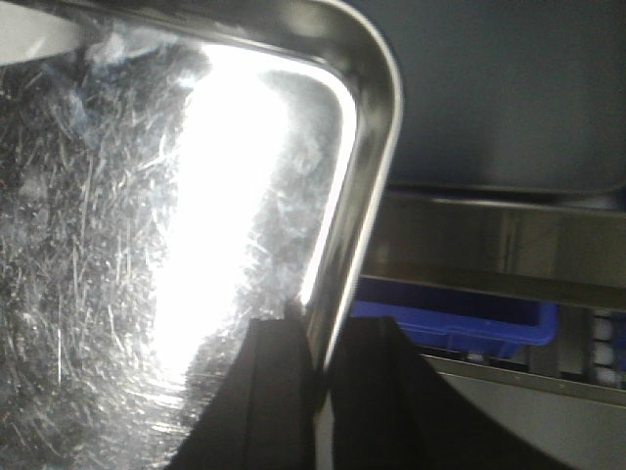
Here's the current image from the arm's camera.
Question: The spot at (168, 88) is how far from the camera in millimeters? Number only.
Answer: 153

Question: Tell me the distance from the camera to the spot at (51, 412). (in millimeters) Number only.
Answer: 150

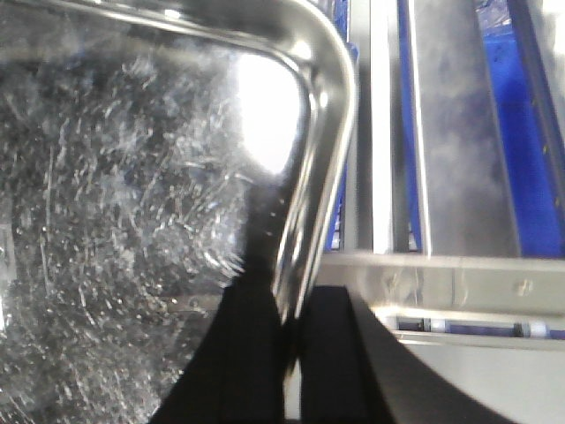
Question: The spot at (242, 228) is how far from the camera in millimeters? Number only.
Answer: 142

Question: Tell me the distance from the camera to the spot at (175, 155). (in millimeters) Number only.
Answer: 144

